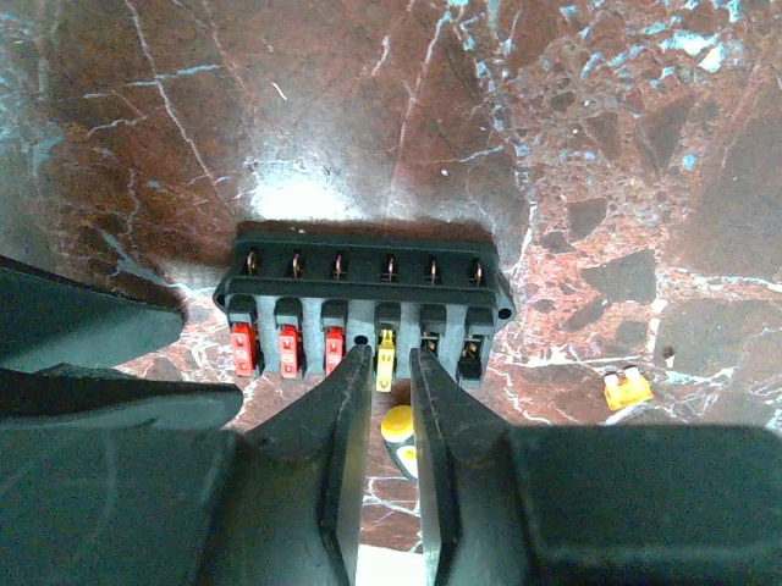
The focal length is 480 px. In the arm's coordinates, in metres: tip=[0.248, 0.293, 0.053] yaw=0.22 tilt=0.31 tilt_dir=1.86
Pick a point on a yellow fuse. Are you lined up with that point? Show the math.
Yellow fuse: at (386, 350)
Spot straight below the gripper: (377, 336)
Error right in the image ≈ 0.003 m
Error up in the image ≈ -0.004 m
Image right, in the arm's axes = (cos(yaw), sin(yaw)) = (cos(0.22), sin(0.22)) = (0.976, 0.218)
Image up, in the arm's axes = (-sin(yaw), cos(yaw)) = (-0.218, 0.976)
Move = error right × image right + error up × image up = 0.003 × (0.976, 0.218) + (-0.004) × (-0.218, 0.976) = (0.004, -0.003) m
Goal = tip + move = (0.248, 0.293) + (0.004, -0.003) = (0.252, 0.290) m
Distance to move = √(0.004² + (-0.003)²) = 0.005 m
Lined up (within 0.02 m)? 0.005 < 0.02, so yes
